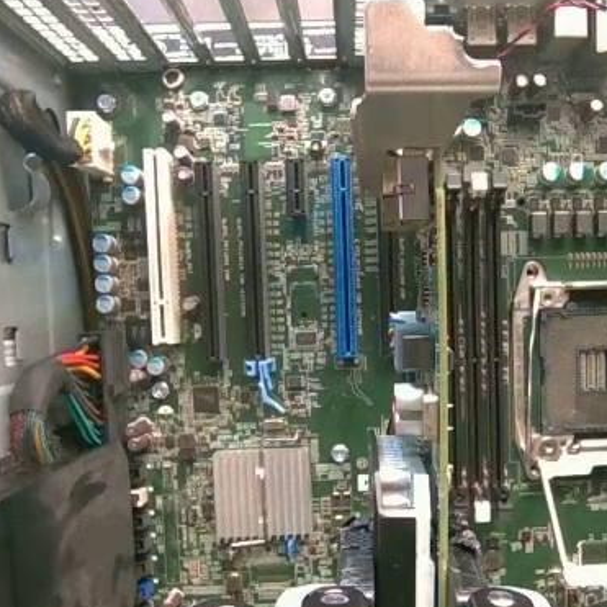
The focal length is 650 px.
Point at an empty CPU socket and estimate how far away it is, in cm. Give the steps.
Position in the image: (598, 368)
Opposite edges: (594, 305), (594, 432)
Size in pixels = 432 - 305 = 127 px
Real size ~ 6.1 cm
Depth = focal length * real size / size in pixels = 650 * 6.1 / 127 = 31.2 cm
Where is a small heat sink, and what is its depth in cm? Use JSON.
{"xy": [262, 491], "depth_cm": 30.1}
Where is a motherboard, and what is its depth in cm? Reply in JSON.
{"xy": [295, 296], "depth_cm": 30.0}
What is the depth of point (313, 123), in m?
0.295
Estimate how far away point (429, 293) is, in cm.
29.7
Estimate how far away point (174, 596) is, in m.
0.301
